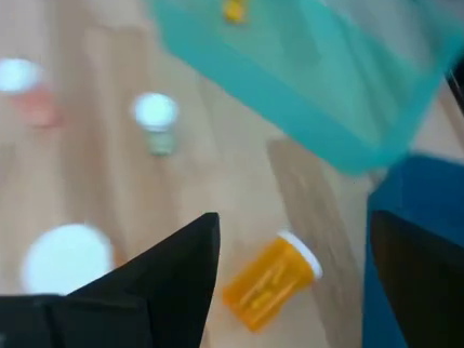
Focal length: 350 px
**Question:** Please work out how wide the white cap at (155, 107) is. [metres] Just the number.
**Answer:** 0.03

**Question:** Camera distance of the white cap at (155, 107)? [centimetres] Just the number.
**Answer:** 25

